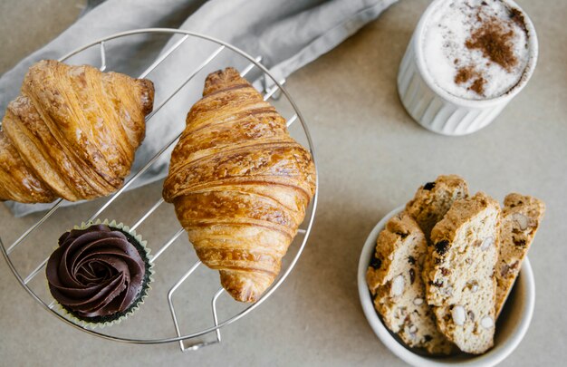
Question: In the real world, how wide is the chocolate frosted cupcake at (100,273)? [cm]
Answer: Probably around 6.4 centimetres.

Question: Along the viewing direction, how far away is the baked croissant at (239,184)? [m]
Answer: Depth: 0.535 metres.

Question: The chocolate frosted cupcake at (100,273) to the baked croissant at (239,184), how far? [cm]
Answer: Straight line: 10.1 centimetres.

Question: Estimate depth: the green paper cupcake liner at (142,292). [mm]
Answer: 575 millimetres from the camera.

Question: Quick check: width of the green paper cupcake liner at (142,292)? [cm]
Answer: Looks like 6.7 centimetres.

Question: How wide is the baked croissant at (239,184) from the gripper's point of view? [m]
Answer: roughly 0.094 metres

